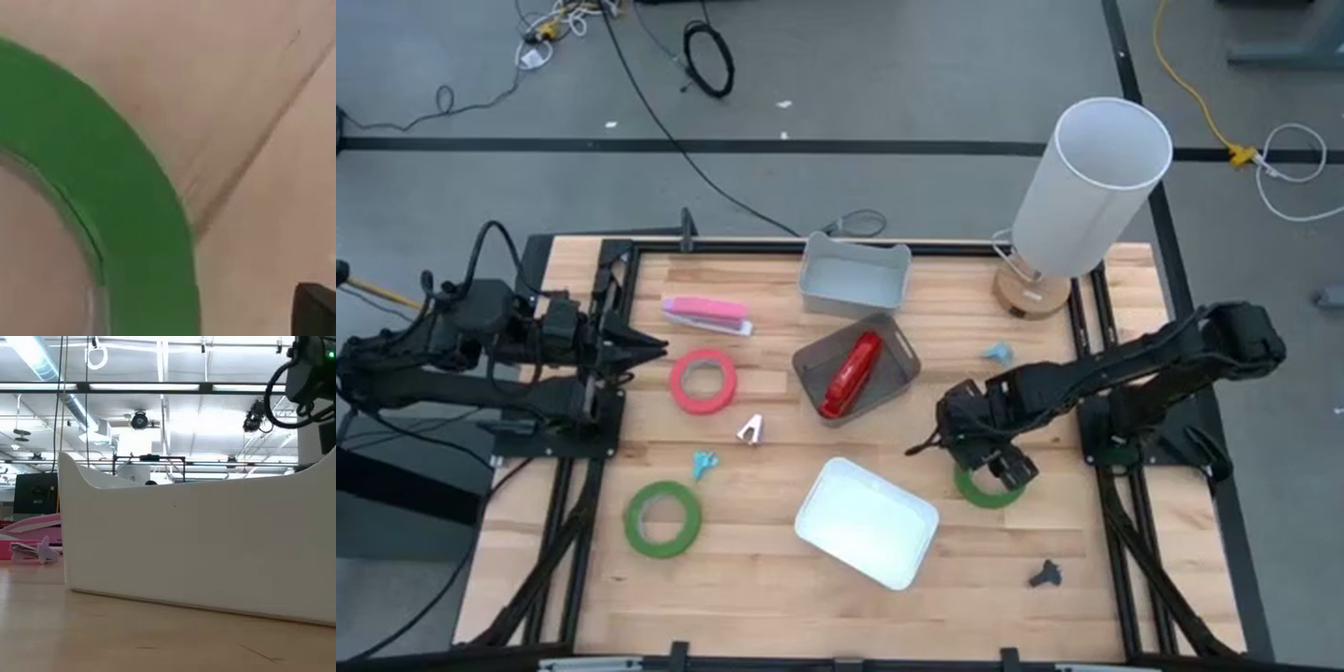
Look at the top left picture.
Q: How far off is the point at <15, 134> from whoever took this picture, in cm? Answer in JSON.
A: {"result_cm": 10.7}
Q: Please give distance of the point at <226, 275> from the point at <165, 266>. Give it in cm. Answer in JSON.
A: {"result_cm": 3.1}
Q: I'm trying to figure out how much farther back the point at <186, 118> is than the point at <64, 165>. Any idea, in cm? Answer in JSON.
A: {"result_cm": 2.6}
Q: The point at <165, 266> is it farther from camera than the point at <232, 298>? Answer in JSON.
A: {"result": false}
